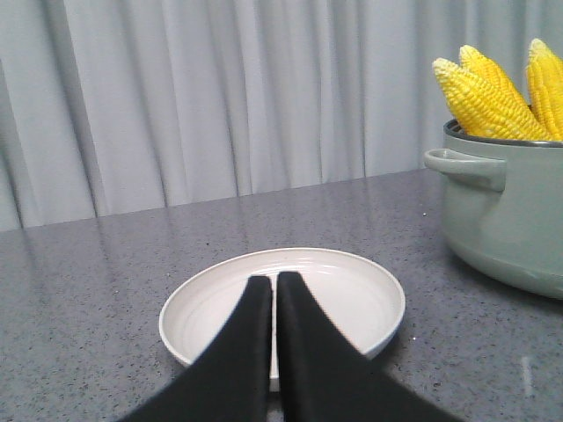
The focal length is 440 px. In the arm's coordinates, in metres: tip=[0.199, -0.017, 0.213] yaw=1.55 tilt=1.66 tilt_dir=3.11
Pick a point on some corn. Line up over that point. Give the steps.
Corn: pixel (484, 109)
Where the gripper would land: below the picture
Error right in the picture ≈ 0.185 m
Error up in the picture ≈ 0.264 m
Picture right, in the arm's axes = (cos(yaw), sin(yaw)) = (cos(1.55), sin(1.55)) = (0.021, 1.000)
Picture up, in the arm's axes = (-sin(yaw), cos(yaw)) = (-1.000, 0.021)
Move = error right · picture right + error up · picture up = 0.185 · (0.021, 1.000) + 0.264 · (-1.000, 0.021) = (-0.260, 0.191) m
New position = tip + move = (0.199, -0.017) + (-0.260, 0.191) = (-0.061, 0.174) m
Distance to move = √((-0.260)² + 0.191²) = 0.323 m
Lined up already (within 0.02 m)? 0.323 ≥ 0.02, so no
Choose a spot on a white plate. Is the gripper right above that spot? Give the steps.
White plate: pixel (358, 294)
Where the gripper would land: below the picture
Error right in the picture ≈ 0.067 m
Error up in the picture ≈ 0.237 m
Picture right, in the arm's axes = (cos(yaw), sin(yaw)) = (cos(1.55), sin(1.55)) = (0.021, 1.000)
Picture up, in the arm's axes = (-sin(yaw), cos(yaw)) = (-1.000, 0.021)
Move = error right · picture right + error up · picture up = 0.067 · (0.021, 1.000) + 0.237 · (-1.000, 0.021) = (-0.236, 0.072) m
New position = tip + move = (0.199, -0.017) + (-0.236, 0.072) = (-0.037, 0.055) m
Distance to move = √((-0.236)² + 0.072²) = 0.247 m
Lined up (within 0.02 m)? 0.247 ≥ 0.02, so no
